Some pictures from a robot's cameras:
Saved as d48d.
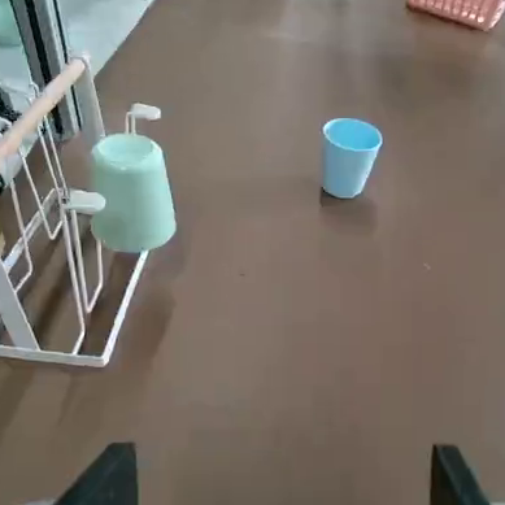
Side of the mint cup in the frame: left.
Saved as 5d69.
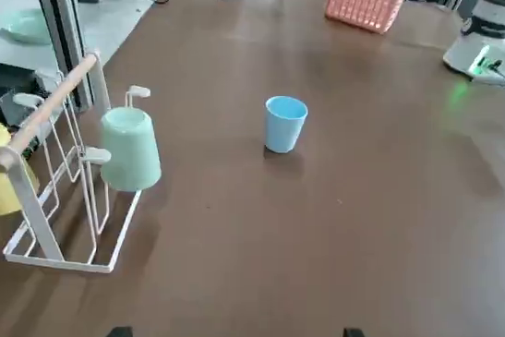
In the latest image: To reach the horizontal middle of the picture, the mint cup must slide right.
